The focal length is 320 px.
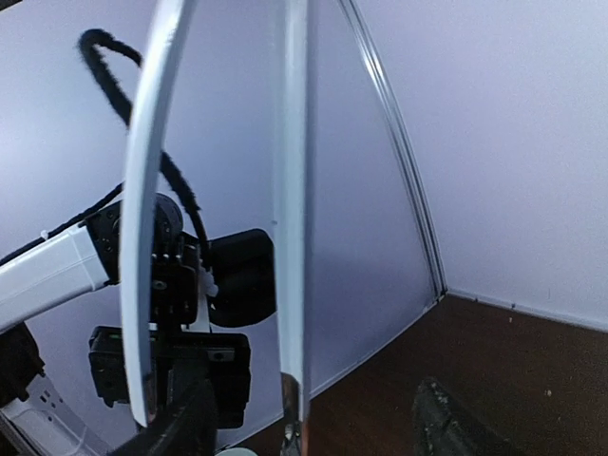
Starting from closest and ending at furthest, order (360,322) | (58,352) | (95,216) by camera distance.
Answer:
(95,216)
(58,352)
(360,322)

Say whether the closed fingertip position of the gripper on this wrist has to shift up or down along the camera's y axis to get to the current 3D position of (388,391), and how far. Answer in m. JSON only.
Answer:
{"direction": "down", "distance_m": 0.249}

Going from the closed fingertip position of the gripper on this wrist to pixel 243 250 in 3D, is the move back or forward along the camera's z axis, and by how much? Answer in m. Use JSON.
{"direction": "forward", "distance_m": 0.160}

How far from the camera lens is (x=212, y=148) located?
52.5 cm

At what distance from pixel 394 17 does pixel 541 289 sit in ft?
2.11

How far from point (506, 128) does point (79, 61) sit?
0.75 metres

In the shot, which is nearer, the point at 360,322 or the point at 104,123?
the point at 104,123

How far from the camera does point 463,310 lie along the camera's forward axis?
2.162 feet

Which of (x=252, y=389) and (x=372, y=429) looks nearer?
(x=372, y=429)

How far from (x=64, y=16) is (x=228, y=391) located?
0.64m

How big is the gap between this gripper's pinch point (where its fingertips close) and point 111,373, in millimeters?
131

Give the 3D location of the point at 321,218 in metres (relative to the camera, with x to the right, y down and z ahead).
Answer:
(0.025, -0.015, 0.634)

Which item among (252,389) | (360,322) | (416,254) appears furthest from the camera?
(416,254)

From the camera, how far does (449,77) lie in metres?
0.54

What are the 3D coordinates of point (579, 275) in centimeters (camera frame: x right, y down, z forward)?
(50.0, 9.1, 44.3)

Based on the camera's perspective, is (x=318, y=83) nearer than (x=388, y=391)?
No

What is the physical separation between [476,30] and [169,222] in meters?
0.58

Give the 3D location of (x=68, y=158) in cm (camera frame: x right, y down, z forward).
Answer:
(-38.4, -10.8, 40.9)

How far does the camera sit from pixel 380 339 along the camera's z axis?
0.72 metres

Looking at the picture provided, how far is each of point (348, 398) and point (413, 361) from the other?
14.8 centimetres

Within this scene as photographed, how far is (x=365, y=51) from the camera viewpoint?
0.66m

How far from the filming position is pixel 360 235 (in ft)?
2.23

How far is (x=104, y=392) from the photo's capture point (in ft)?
0.51

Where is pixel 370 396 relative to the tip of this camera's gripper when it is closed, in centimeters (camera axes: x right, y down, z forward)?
(11.1, 26.0, 43.7)

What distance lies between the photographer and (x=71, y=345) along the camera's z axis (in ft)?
1.40

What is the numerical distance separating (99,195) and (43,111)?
18.0 cm

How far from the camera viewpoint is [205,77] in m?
0.51
